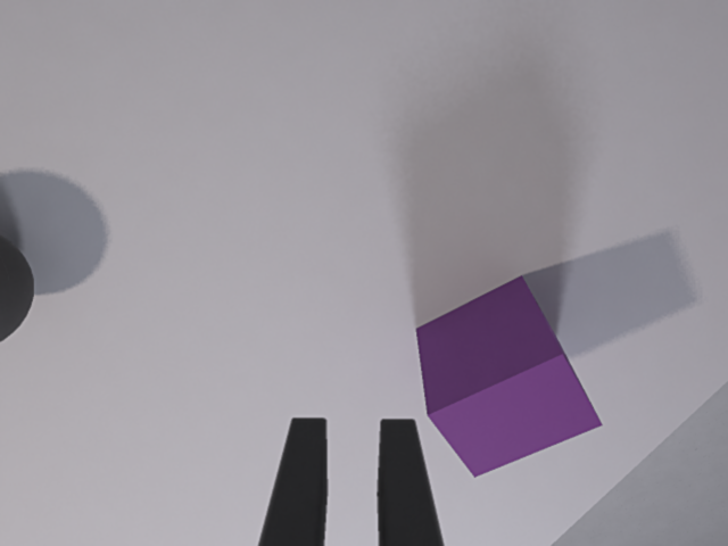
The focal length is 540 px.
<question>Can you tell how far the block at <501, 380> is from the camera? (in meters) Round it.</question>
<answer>About 0.21 meters</answer>
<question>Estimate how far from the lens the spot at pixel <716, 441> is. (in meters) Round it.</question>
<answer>About 1.16 meters</answer>
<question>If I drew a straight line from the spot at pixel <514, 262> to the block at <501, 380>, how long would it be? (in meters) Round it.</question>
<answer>About 0.07 meters</answer>
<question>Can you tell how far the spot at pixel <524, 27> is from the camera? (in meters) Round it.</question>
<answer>About 0.20 meters</answer>
